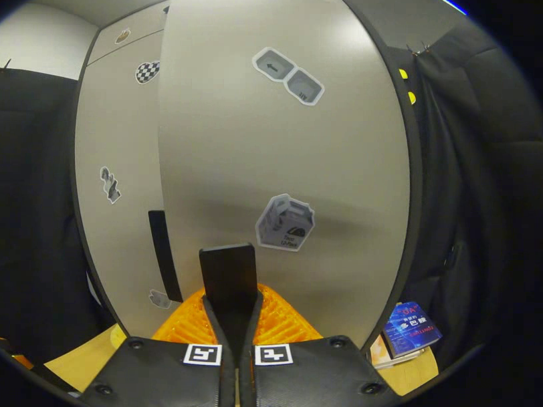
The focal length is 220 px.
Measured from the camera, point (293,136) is 205 mm away.
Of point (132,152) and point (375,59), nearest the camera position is point (375,59).
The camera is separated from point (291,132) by 205 mm.
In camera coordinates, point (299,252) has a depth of 232 mm.
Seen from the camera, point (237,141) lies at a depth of 206 mm.
